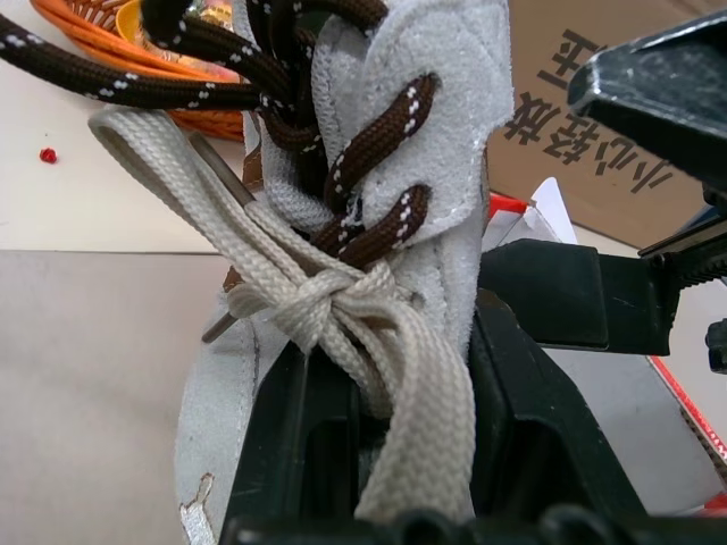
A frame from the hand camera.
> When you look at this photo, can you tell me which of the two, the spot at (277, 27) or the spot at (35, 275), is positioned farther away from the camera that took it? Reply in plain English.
It's the spot at (35, 275).
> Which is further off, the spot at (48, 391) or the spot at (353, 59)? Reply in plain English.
The spot at (48, 391) is deeper.
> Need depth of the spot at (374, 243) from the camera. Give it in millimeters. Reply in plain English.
63 mm from the camera.
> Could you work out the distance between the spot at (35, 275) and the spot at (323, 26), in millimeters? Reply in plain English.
Close to 231 mm.
